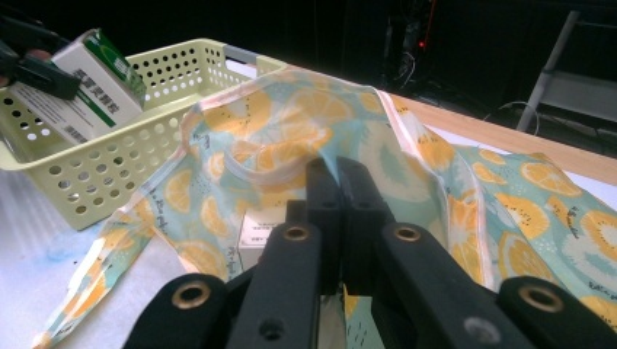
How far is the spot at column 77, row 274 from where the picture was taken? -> Roughly 25.3 centimetres.
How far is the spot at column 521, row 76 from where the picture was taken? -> Roughly 145.0 centimetres.
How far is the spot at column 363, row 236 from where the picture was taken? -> Roughly 7.8 centimetres.
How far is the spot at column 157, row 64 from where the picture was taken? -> Roughly 47.0 centimetres.
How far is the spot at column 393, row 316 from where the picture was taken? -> Roughly 7.0 centimetres.
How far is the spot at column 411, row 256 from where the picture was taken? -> Roughly 6.4 centimetres.
